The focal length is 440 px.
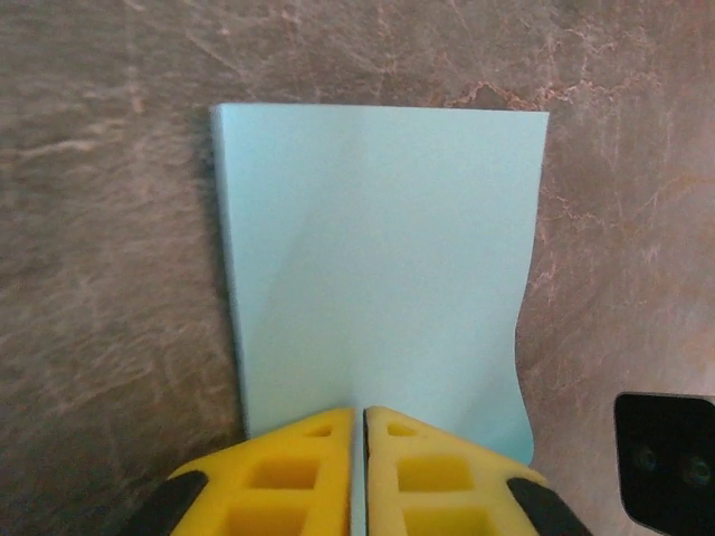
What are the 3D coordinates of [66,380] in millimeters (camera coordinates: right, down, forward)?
(-40, 15, 60)

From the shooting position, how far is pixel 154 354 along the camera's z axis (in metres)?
0.068

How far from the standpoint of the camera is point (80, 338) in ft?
0.200

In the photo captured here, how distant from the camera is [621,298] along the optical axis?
0.216 meters

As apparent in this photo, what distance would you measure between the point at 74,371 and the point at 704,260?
0.424 metres

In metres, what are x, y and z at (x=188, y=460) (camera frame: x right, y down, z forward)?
(-0.028, 0.032, 0.074)

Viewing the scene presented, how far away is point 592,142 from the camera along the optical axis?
0.562ft

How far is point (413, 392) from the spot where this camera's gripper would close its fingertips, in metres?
0.025

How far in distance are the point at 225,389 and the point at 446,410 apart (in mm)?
71

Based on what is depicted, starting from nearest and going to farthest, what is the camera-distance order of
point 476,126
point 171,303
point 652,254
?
1. point 171,303
2. point 476,126
3. point 652,254

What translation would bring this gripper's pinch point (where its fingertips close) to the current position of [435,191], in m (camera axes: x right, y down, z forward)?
(0.019, -0.054, 0.015)

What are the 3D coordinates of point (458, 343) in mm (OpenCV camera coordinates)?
(30, 21, 124)

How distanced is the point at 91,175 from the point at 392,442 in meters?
0.062

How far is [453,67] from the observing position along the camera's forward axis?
109 mm

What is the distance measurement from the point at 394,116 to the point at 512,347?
0.292ft

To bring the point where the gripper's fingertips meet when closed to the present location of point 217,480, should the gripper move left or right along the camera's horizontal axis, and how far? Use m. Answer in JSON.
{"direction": "left", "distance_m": 0.021}

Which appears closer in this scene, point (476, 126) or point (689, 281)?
point (476, 126)

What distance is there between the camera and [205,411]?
0.245 ft

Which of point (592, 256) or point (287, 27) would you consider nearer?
point (287, 27)

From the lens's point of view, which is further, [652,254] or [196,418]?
[652,254]

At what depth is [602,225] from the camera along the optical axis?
0.189 meters

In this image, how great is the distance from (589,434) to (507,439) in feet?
0.274

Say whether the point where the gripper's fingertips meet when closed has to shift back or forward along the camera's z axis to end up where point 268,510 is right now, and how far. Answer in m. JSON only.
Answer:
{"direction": "back", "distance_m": 0.035}

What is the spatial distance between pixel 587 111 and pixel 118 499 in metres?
0.185

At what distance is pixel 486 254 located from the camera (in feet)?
0.421

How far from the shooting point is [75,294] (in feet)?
0.197

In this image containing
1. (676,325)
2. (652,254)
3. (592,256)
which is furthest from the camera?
(676,325)
